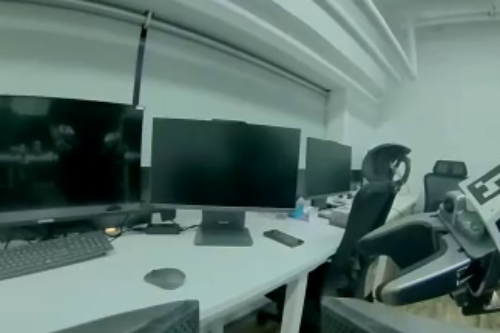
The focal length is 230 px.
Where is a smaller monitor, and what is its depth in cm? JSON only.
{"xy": [327, 159], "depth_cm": 129.7}
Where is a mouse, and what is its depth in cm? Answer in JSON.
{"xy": [165, 276], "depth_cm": 53.0}
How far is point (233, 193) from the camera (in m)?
0.842
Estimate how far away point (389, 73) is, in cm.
204.6
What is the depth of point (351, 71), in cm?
207.1
